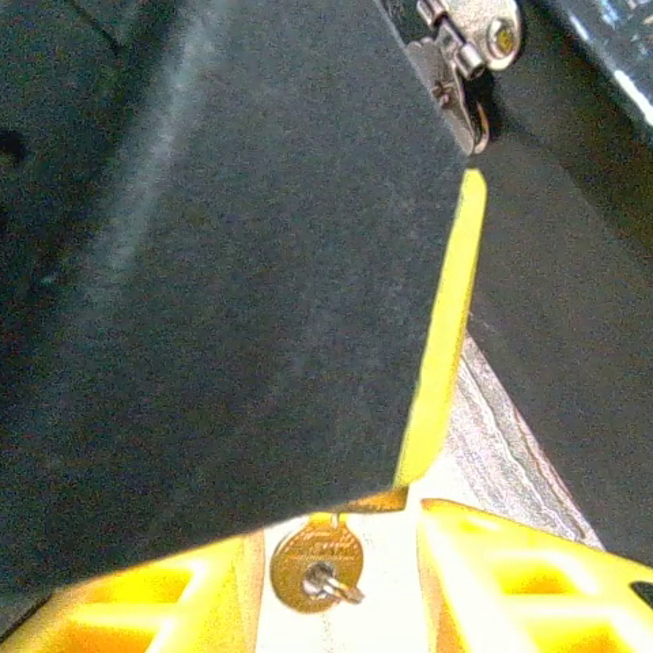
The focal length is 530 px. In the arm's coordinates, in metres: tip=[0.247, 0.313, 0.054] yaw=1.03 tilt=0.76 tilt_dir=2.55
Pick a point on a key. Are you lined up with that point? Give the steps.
Key: at (317, 561)
Where the gripper would land if lowered vertically: (342, 528)
Error right in the picture ≈ -0.004 m
Error up in the picture ≈ -0.005 m
Picture right, in the arm's axes = (cos(yaw), sin(yaw)) = (cos(1.03), sin(1.03)) = (0.515, 0.857)
Picture up, in the arm's axes = (-sin(yaw), cos(yaw)) = (-0.857, 0.515)
Move = error right * picture right + error up * picture up = -0.004 * (0.515, 0.857) + (-0.005) * (-0.857, 0.515) = (0.002, -0.006) m
Goal = tip + move = (0.247, 0.313) + (0.002, -0.006) = (0.249, 0.307) m
Length of the move = sqrt(0.002^2 + (-0.006)^2) = 0.006 m
Lined up (within 0.02 m)? 0.006 < 0.02, so yes
